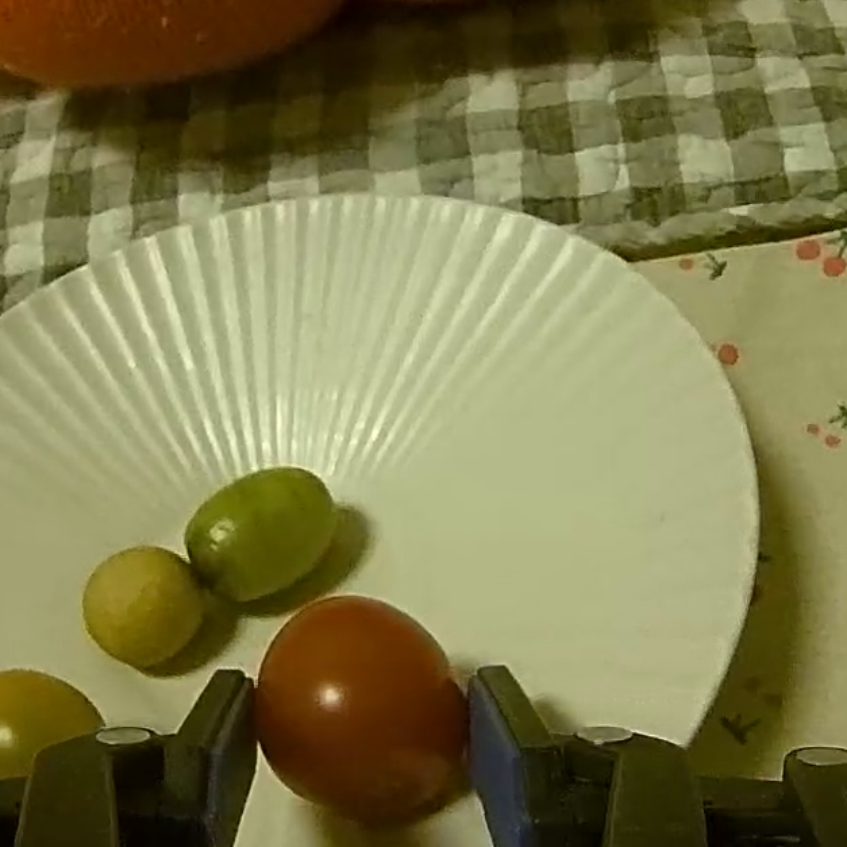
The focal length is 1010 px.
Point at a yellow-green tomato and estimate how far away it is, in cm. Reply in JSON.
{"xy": [24, 720], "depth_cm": 15.4}
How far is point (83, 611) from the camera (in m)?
0.230
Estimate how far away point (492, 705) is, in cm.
12.0
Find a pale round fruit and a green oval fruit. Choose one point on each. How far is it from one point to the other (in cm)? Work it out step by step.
Pale round fruit: at (142, 603), depth ≈ 20.7 cm
Green oval fruit: at (260, 530), depth ≈ 21.4 cm
Gap in the image plane ≈ 2.9 cm
Depth gap = 21.4 - 20.7 = 0.7 cm
Distance = √(gap in the image plane² + depth gap²) = √(2.9² + 0.7²) = 3.0 cm
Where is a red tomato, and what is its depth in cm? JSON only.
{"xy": [364, 707], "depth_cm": 13.1}
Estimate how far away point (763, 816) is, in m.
0.083
